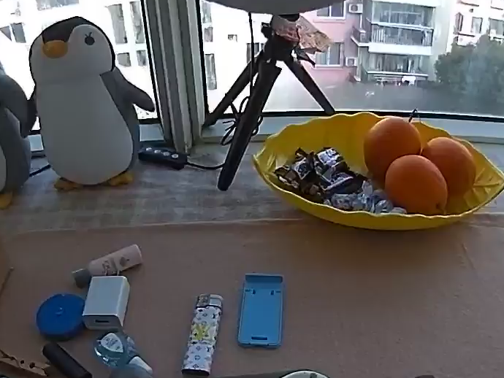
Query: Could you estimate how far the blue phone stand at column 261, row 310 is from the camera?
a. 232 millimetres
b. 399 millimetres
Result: b. 399 millimetres
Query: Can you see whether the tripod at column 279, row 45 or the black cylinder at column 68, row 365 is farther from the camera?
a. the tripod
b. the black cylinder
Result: a. the tripod
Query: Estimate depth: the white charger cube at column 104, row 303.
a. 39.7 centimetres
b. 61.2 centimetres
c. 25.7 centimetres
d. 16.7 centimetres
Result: a. 39.7 centimetres
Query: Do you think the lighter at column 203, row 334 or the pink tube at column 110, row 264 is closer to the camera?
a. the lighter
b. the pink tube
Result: a. the lighter
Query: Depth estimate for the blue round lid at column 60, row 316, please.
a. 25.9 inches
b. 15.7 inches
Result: b. 15.7 inches
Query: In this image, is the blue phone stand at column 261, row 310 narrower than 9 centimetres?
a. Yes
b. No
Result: a. Yes
